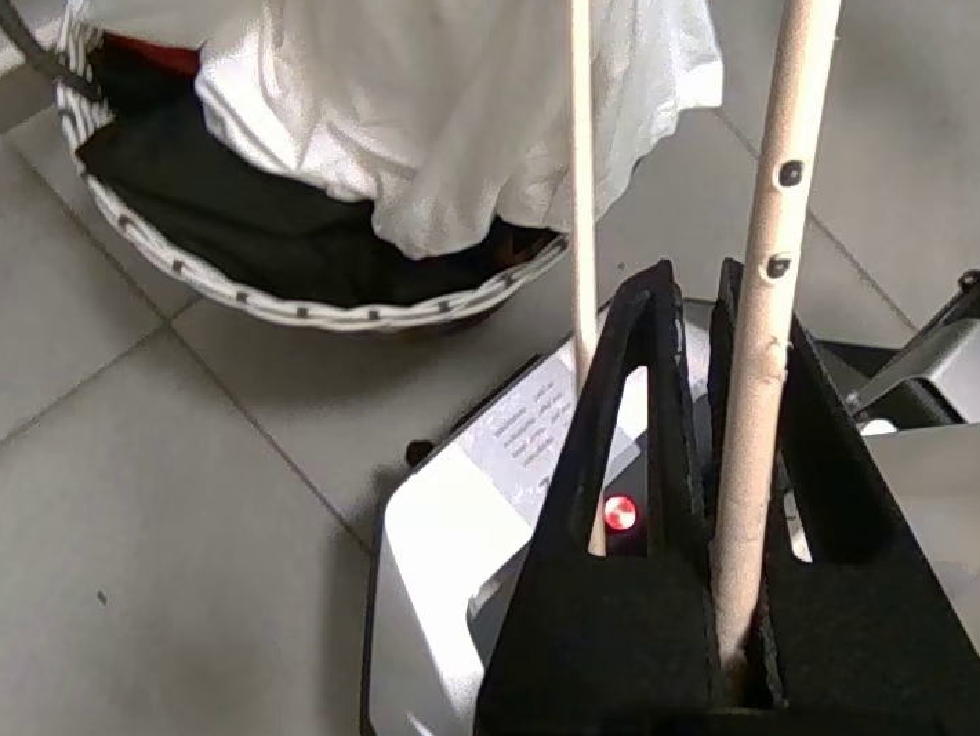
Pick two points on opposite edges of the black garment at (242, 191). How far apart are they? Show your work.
True span ≈ 24.3 cm
Edge pixels: (98, 130), (466, 288)
Span in the image = √((466 − 98)² + (288 − 130)²) = 400 px
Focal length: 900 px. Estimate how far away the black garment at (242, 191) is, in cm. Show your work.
Distance from the camera = focal length × true span ÷ span in the image = 900 × 24.3 ÷ 400 = 54.7 cm
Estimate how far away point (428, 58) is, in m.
0.467
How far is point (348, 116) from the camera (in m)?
0.533
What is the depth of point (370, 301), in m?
0.603
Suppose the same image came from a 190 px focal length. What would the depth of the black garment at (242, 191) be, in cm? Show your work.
Distance from the camera = focal length × true span ÷ span in the image = 190 × 24.3 ÷ 400 = 11.5 cm
